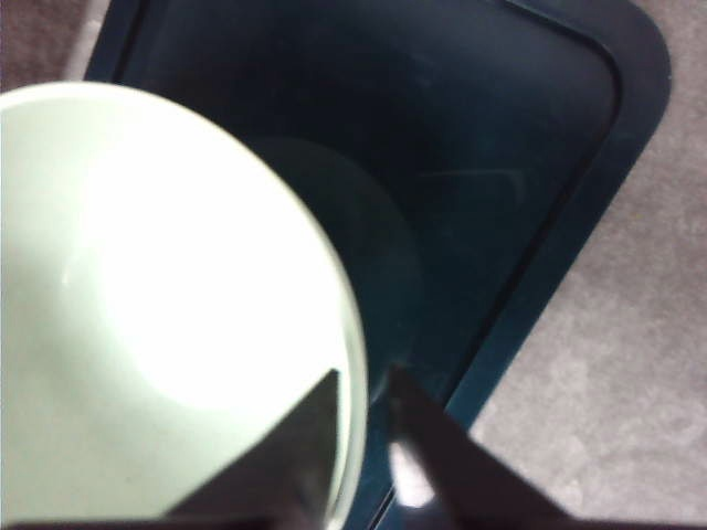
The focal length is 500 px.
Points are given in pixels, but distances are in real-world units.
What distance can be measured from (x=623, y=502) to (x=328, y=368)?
9.9 cm

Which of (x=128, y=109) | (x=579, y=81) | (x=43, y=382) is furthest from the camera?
(x=43, y=382)

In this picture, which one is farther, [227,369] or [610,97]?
[227,369]

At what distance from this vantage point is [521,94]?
0.137 meters

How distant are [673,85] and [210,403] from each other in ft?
0.536

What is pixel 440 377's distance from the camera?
0.501ft

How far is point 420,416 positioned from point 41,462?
0.124 meters

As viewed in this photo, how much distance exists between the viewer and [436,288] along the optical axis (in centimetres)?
14.9

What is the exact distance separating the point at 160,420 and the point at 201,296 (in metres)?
0.044

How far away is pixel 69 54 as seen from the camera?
0.546ft

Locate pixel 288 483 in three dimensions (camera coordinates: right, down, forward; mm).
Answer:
(-11, 33, 75)

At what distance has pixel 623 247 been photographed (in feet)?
0.463

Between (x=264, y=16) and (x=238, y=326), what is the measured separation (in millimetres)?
94

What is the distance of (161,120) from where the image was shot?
0.113 metres

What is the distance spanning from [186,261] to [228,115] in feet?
0.155

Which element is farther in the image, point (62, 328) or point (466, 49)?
point (62, 328)

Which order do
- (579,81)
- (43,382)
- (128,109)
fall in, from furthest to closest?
1. (43,382)
2. (579,81)
3. (128,109)

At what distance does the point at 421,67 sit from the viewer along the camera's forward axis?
0.466ft

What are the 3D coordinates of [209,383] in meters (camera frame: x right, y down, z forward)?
(-0.049, 0.039, 0.161)

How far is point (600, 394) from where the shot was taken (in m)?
0.148

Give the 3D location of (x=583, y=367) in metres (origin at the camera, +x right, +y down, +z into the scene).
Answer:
(0.065, 0.030, 0.148)

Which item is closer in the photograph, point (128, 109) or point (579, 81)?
point (128, 109)

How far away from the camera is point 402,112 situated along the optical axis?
5.70 inches
